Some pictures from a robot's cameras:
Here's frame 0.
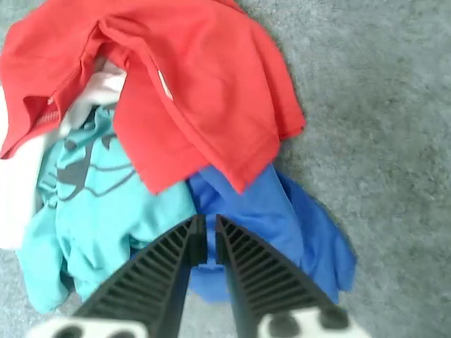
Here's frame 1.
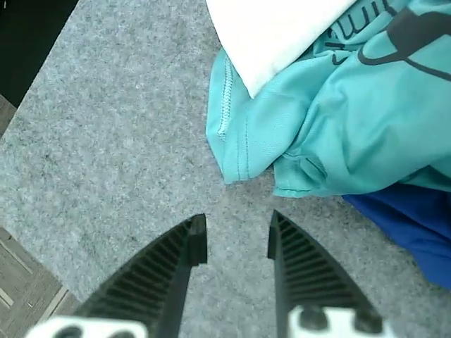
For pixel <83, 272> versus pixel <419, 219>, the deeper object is pixel <83, 272>.
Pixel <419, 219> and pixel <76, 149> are 26.8 centimeters apart.
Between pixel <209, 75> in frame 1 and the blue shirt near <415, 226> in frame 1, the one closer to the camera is the blue shirt near <415, 226> in frame 1.
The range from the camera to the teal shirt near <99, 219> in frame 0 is 23.6 centimeters.
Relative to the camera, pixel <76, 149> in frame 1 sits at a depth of 27.8 centimeters.
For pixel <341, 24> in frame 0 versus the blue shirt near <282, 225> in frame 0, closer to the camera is the blue shirt near <282, 225> in frame 0.
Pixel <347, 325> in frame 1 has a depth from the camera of 7.5 centimeters.
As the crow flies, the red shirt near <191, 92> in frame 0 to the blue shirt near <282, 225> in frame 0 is 11.4 centimeters.
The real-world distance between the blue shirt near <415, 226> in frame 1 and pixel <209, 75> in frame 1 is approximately 17.9 centimeters.
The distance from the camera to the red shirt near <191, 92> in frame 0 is 22.2 centimeters.
